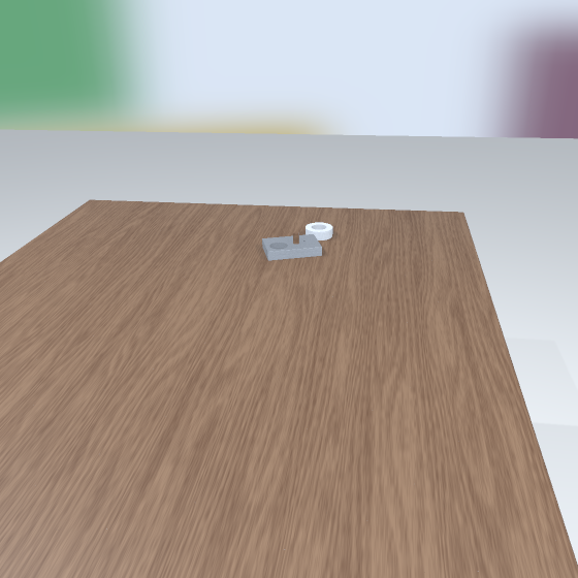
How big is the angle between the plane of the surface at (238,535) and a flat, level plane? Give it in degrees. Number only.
0
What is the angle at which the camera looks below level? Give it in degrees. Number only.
26
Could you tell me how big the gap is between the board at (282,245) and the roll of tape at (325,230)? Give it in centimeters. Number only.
1
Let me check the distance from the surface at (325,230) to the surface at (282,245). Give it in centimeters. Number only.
11
